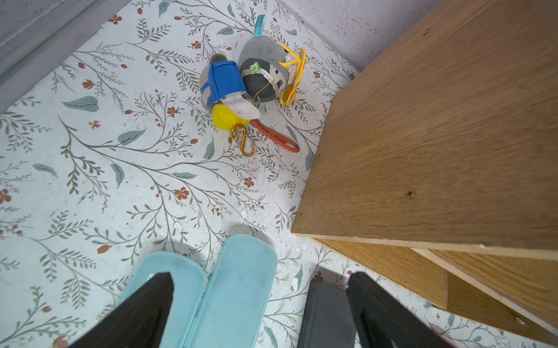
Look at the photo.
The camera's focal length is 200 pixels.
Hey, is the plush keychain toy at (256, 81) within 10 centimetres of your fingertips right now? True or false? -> False.
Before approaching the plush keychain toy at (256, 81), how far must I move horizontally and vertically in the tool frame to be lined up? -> Left by 1.2 centimetres and up by 7.1 centimetres.
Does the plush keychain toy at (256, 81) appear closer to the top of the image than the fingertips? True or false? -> True.
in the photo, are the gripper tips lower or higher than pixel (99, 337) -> Higher.
